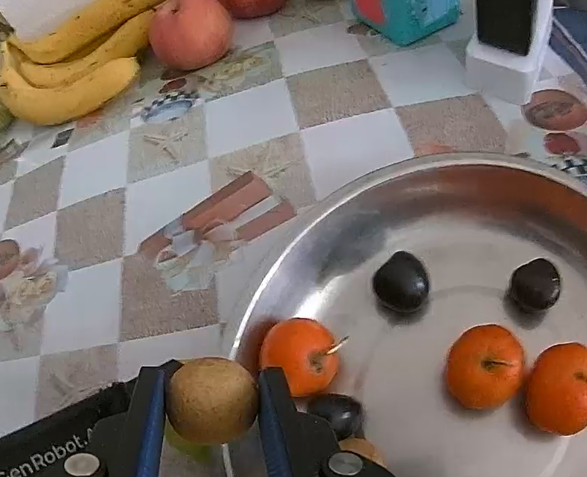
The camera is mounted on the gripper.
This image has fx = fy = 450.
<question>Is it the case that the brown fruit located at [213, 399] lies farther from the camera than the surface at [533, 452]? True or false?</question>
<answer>False.</answer>
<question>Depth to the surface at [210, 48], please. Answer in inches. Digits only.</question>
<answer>13.5</answer>
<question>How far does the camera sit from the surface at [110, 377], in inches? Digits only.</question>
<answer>9.4</answer>
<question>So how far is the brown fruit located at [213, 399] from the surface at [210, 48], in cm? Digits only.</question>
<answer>31.3</answer>
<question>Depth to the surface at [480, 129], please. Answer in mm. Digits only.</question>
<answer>266</answer>
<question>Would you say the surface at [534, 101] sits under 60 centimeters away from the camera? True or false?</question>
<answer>True.</answer>
